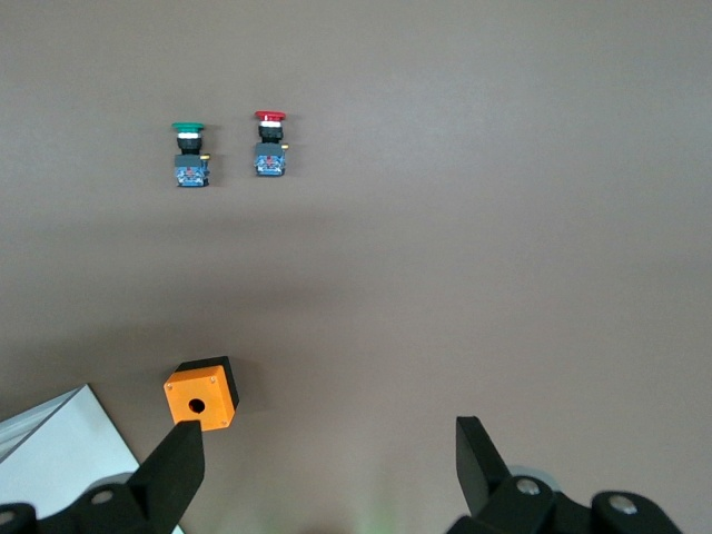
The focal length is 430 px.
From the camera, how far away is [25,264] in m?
0.581

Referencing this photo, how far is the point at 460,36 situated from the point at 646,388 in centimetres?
58.9

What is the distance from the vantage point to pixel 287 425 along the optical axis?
2.148 feet

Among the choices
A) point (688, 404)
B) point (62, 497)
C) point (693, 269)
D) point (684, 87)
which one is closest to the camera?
point (62, 497)

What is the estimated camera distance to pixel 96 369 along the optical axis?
0.622 meters

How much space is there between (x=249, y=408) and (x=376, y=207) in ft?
1.162

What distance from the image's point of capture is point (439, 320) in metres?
0.623

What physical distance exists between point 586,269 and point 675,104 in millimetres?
242

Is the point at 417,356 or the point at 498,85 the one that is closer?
the point at 498,85

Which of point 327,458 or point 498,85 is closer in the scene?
point 498,85

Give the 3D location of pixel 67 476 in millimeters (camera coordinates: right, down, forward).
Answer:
(-357, 255, 522)

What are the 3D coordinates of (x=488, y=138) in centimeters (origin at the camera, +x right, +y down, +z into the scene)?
(17.2, -17.1, 56.5)

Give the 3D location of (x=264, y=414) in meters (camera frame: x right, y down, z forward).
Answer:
(-0.143, 0.220, 0.649)

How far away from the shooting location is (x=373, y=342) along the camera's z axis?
2.058 feet

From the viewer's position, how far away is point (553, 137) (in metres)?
0.567

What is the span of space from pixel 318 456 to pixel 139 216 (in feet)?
1.449

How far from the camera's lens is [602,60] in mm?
546

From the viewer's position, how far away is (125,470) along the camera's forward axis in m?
0.622

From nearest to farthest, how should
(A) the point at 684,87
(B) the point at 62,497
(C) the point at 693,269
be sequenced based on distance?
(B) the point at 62,497 → (A) the point at 684,87 → (C) the point at 693,269

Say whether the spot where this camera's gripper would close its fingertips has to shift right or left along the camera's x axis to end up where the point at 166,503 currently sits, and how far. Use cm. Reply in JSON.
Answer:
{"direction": "left", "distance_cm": 4.4}

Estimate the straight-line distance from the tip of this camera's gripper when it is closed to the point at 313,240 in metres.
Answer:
0.439

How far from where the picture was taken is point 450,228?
59.2 cm

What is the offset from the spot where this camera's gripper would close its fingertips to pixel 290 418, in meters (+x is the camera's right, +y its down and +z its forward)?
(-0.092, 0.168, 0.488)

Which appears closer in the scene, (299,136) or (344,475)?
(299,136)

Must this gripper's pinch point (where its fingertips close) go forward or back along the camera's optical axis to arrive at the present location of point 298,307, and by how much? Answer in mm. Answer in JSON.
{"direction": "forward", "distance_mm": 447}

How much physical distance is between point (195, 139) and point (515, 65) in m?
0.414

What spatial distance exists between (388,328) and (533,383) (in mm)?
241
